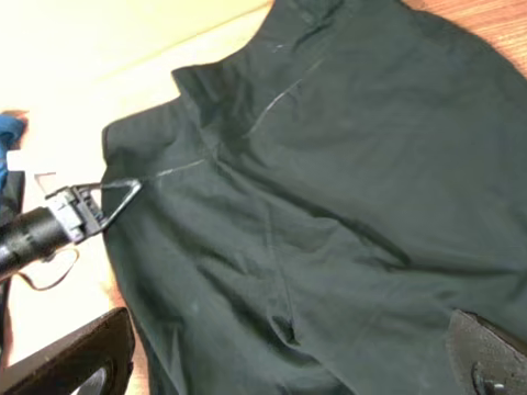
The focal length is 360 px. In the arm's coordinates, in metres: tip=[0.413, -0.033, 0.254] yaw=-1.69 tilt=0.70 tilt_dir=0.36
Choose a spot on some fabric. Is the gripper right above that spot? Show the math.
Fabric: at (379, 192)
Where the gripper would land: (400, 280)
Gap right in the image ≈ -0.017 m
Gap up in the image ≈ 0.087 m
Image right, in the arm's axes = (cos(yaw), sin(yaw)) = (cos(-1.69), sin(-1.69)) = (-0.119, -0.993)
Image up, in the arm's axes = (-sin(yaw), cos(yaw)) = (0.993, -0.119)
Move = gap right · image right + gap up · image up = -0.017 · (-0.119, -0.993) + 0.087 · (0.993, -0.119) = (0.088, 0.007) m
Target = tip + move = (0.413, -0.033) + (0.088, 0.007) = (0.501, -0.026) m
Distance to move = √(0.088² + 0.007²) = 0.088 m
Lined up (within 0.02 m)? 0.088 ≥ 0.02, so no
